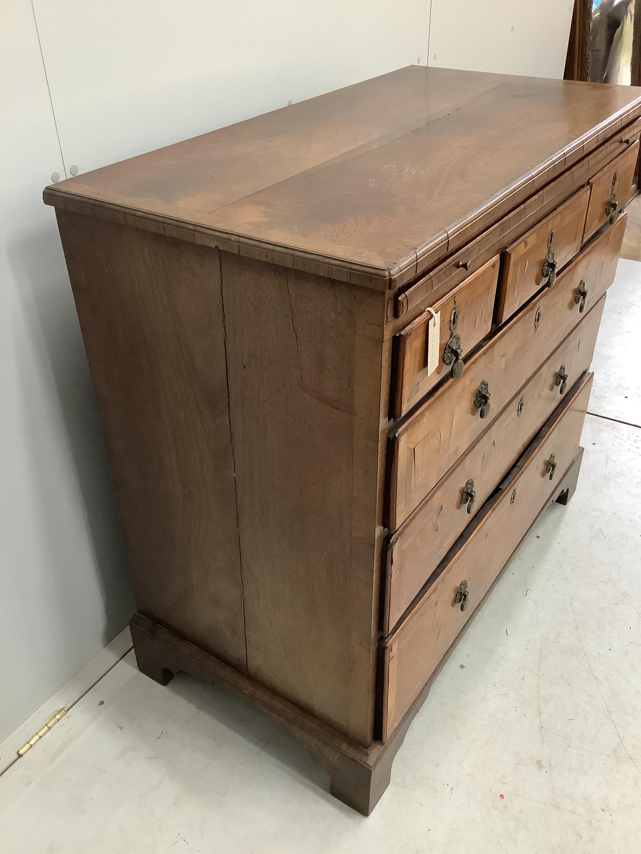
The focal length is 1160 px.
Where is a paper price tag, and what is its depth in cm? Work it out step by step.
Location: (432, 341)
Endpoints: (428, 376), (434, 311)
Apparent size = √((434 − 428)² + (376 − 311)²) = 65 px
True size ≈ 8.5 cm
Distance = focal length × true size ÷ apparent size = 1160 × 8.5 ÷ 65 = 151.7 cm
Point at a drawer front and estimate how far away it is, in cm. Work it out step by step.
Location: (476, 561)
Endpoints: (384, 738), (591, 377)
Apparent size = √((591 − 384)² + (738 − 377)²) = 416 px
True size ≈ 71.5 cm
Distance = focal length × true size ÷ apparent size = 1160 × 71.5 ÷ 416 = 199.4 cm
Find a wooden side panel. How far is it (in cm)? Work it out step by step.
Location: (306, 482)
Endpoints: (292, 270), (330, 724)
Apparent size = √((330 − 292)² + (724 − 270)²) = 456 px
True size ≈ 63.7 cm
Distance = focal length × true size ÷ apparent size = 1160 × 63.7 ÷ 456 = 162.0 cm
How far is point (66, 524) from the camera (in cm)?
198.8
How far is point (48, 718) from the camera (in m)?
2.037
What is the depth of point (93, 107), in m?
1.768
